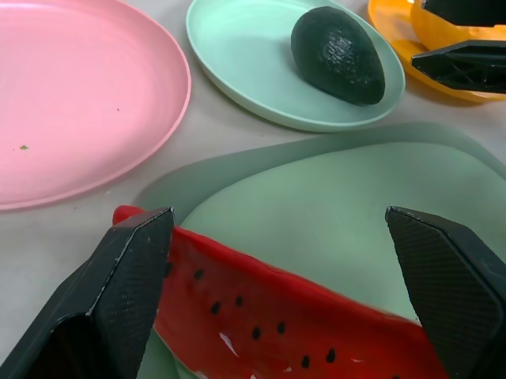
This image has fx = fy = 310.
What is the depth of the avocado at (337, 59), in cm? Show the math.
Physical size ≈ 6.0 cm
Opposite edges: (301, 76), (372, 43)
Size in pixels = sqrt((372 - 301)^2 + (76 - 43)^2) = 78 px
Distance from the camera = focal length * physical size / size in pixels = 310 * 6.0 / 78 = 23.8 cm
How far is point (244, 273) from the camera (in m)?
0.109
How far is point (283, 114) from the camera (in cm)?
22.1
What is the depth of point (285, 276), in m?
0.105
